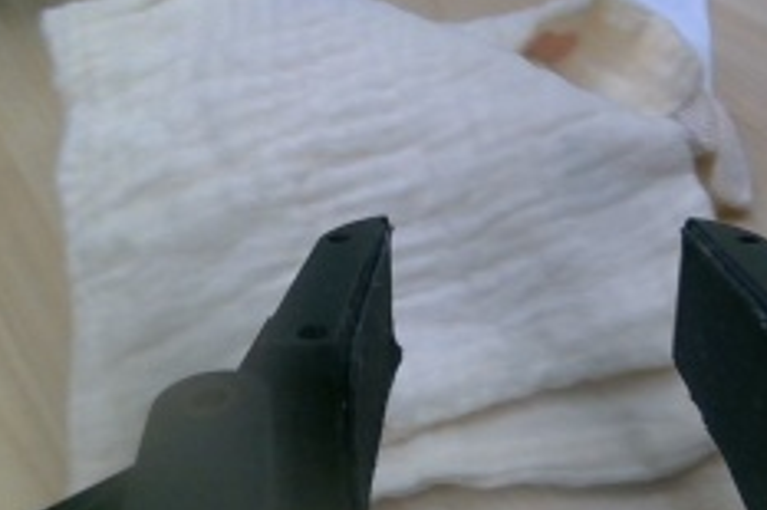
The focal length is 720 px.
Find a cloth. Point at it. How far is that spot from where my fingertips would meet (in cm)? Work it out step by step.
Where the fingertips would meet: at (529, 271), depth ≈ 11.2 cm
Cloth: at (288, 110), depth ≈ 16.3 cm
Ahead = object depth - fingertip depth = 16.3 - 11.2 = 5.1 cm
Right of the fingertips ≈ -5.1 cm
Down from the fingertips ≈ -3.4 cm
Straight-line distance = √(ahead² + right² + down²) = √(5.1² + (-5.1)² + (-3.4)²) = 8.0 cm
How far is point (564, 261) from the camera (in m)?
0.15
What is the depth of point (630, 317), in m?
0.14
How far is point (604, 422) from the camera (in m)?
0.14
